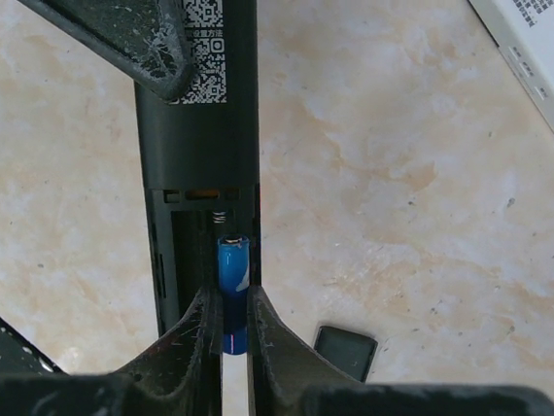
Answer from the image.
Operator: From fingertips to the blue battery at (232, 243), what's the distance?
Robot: 20 mm from the fingertips.
